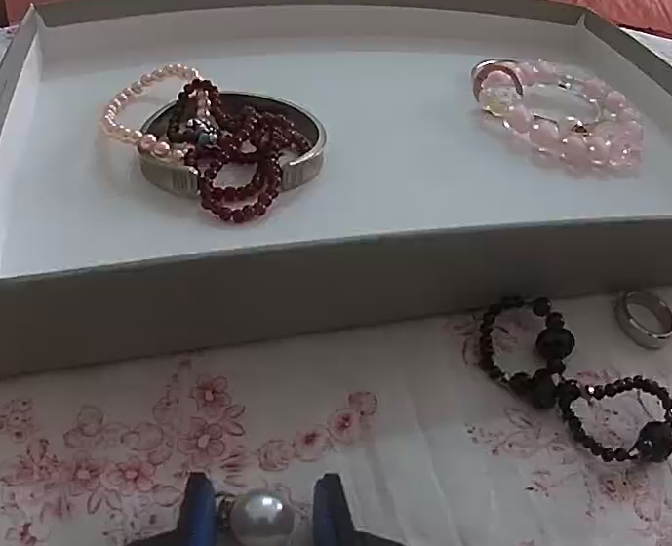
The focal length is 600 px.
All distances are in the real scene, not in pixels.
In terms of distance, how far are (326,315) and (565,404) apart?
0.068 metres

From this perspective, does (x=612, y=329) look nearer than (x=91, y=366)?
No

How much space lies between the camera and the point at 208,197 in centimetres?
18.5

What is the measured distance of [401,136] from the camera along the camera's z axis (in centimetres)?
23.5

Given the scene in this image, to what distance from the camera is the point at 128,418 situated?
5.24 inches

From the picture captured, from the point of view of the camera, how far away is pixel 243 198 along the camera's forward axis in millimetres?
189

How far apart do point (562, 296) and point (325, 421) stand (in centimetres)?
8.7

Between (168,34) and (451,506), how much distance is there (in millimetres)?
252

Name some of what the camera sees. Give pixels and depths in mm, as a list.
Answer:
- grey pearl [262, 519]: 111 mm

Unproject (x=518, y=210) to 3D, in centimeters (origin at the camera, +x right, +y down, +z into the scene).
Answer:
(6.6, -2.4, 21.0)

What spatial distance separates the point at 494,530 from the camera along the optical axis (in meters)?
0.123

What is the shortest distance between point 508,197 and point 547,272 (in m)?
0.058

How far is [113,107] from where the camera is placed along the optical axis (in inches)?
8.85

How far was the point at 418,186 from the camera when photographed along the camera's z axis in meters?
0.212

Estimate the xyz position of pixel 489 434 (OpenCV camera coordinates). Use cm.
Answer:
(3.9, 3.9, 14.2)

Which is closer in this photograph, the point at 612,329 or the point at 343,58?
the point at 612,329

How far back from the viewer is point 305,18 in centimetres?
29.5

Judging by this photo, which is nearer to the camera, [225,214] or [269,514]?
[269,514]
